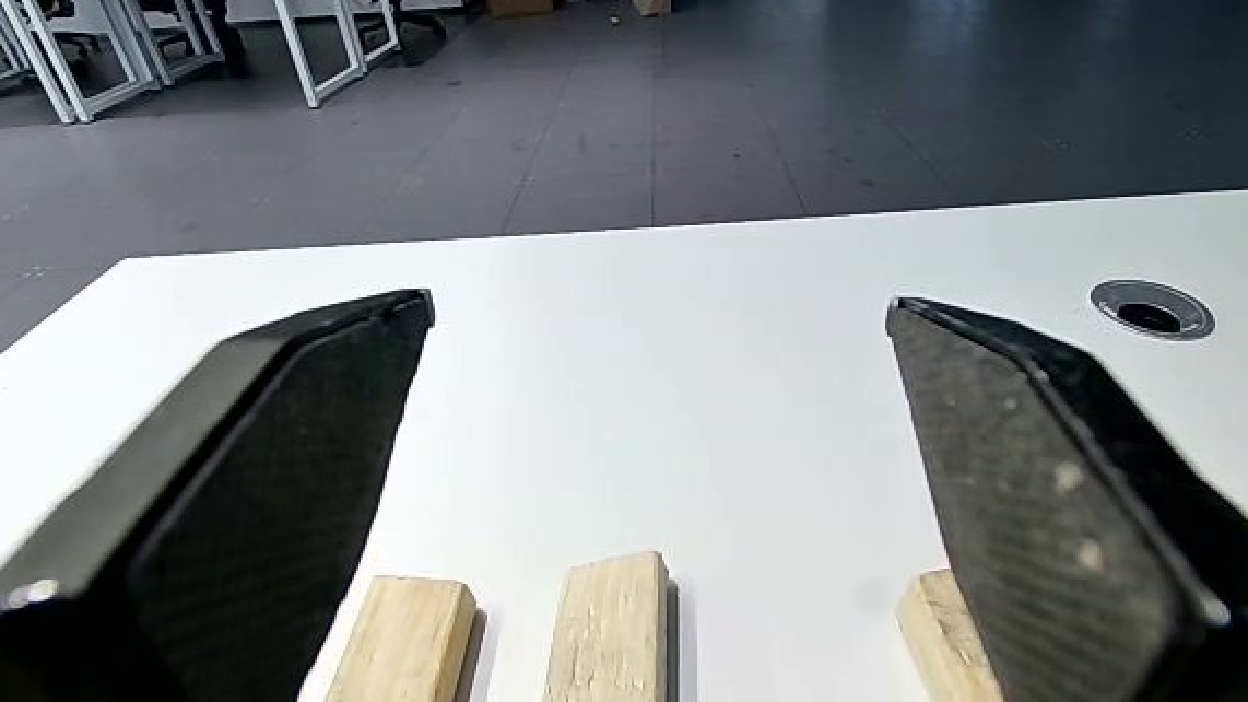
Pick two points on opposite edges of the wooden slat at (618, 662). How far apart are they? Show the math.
Real size ≈ 3.8 cm
Opposite edges: (549, 661), (664, 663)
Size in the image = √((664 − 549)² + (663 − 661)²) = 115 px
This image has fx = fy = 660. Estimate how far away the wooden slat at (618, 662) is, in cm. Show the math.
Depth = focal length × real size ÷ size in the image = 660 × 3.8 ÷ 115 = 21.8 cm
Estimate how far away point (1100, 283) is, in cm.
40.3
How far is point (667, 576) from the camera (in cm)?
24.2
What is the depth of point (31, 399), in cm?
36.8
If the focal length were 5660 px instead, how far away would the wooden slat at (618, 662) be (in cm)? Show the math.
Depth = focal length × real size ÷ size in the image = 5660 × 3.8 ÷ 115 = 187.0 cm
